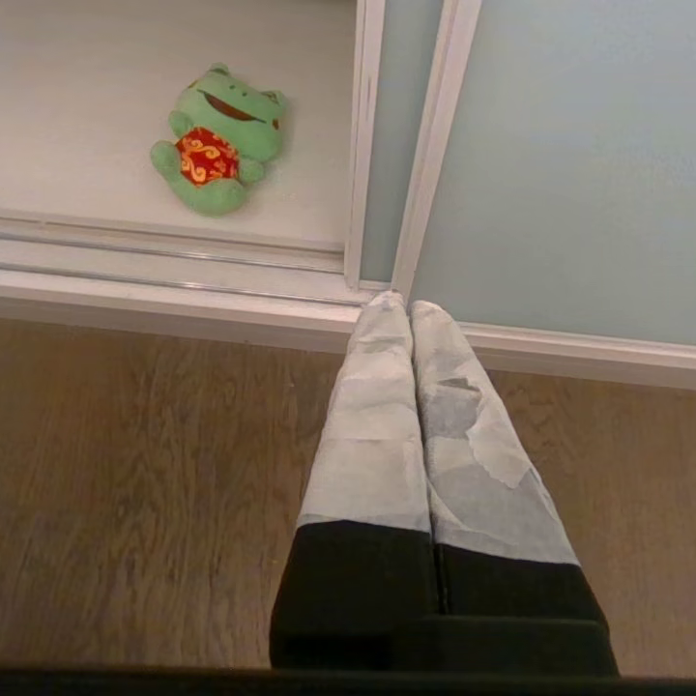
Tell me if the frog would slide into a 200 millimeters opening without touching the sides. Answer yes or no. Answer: yes
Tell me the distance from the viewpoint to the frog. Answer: 708 millimeters
